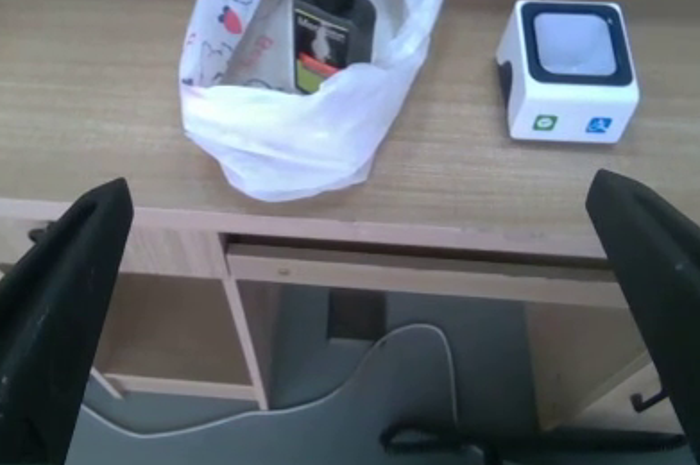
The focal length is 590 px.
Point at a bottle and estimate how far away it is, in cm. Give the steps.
Pixel: (332, 13)
Opposite edges: (292, 21), (375, 21)
Apparent span = 375 - 292 = 83 px
True span ≈ 6.7 cm
Depth = focal length × true span / apparent span = 590 × 6.7 / 83 = 47.6 cm
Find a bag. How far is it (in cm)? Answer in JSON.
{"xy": [292, 143], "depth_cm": 43.4}
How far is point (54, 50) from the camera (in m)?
0.581
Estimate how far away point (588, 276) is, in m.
0.540
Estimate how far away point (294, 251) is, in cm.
56.7
